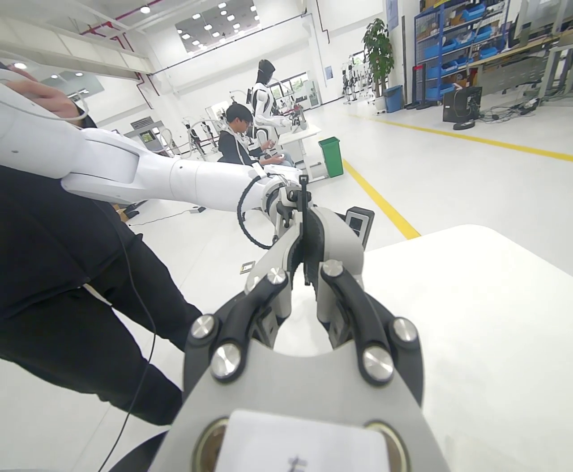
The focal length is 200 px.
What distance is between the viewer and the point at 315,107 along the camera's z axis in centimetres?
611.5

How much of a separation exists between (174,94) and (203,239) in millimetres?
5353

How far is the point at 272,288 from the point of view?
0.263 ft

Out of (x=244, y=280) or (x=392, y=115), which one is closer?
(x=244, y=280)

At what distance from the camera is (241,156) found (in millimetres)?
2048

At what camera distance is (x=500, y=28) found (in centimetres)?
338.3

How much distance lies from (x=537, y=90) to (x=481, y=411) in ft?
14.38

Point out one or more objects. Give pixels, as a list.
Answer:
- thin black zip tie (304, 205)

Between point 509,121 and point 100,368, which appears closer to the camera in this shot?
point 100,368

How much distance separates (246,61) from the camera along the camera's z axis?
5.41m

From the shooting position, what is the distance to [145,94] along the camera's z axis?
5.32m

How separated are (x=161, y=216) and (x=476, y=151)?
4.62 m

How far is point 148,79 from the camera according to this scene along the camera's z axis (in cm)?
521.2

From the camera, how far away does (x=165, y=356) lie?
46.05 inches

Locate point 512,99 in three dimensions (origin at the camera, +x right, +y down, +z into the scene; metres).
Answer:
(3.145, -1.832, 3.001)

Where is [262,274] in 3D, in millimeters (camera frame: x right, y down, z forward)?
(-18, 24, 89)

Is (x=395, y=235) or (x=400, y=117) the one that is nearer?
(x=395, y=235)

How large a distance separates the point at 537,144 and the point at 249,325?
3.07 metres
